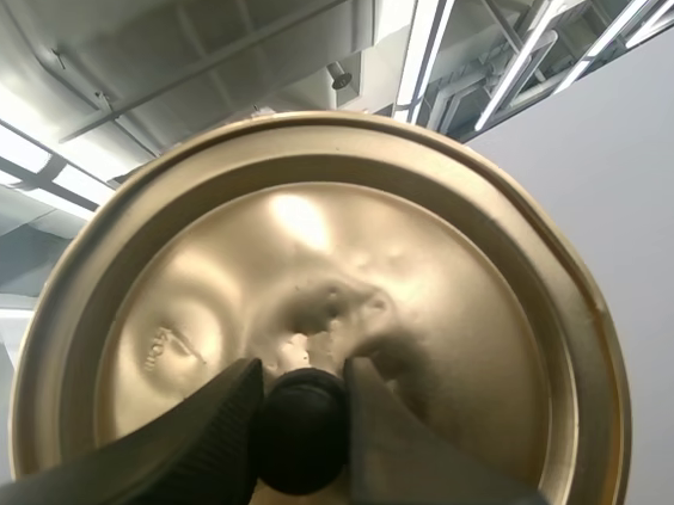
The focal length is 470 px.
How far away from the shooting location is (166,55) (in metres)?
1.201

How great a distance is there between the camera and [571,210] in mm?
393

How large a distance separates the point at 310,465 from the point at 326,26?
136.9cm

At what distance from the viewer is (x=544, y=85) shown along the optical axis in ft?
8.214

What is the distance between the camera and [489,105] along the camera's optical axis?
211.8 centimetres

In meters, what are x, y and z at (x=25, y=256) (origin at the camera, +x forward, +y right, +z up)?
(2.095, -1.381, -0.017)

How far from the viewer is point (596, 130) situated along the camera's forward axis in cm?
40.2

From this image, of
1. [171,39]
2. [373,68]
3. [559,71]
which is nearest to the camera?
[171,39]

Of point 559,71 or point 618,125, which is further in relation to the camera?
point 559,71

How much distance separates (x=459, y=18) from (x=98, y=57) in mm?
1339

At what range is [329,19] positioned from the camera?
128.3 cm

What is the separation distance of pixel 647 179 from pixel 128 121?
131.5 cm

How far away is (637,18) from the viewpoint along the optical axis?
2135 millimetres

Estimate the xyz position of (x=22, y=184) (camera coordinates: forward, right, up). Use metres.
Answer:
(1.187, -0.789, 0.170)

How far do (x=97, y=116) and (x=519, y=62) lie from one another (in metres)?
1.594

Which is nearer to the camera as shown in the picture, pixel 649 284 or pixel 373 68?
pixel 649 284

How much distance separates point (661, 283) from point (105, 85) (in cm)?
128.3

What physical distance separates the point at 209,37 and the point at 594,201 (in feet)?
3.593

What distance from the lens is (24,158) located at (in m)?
1.118

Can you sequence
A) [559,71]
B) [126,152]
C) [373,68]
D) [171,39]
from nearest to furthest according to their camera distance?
[171,39]
[126,152]
[373,68]
[559,71]

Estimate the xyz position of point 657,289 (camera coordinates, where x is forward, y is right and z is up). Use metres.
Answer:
(0.381, 0.272, -0.031)

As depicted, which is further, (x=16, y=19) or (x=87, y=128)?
(x=87, y=128)

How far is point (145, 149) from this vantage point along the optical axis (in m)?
1.471
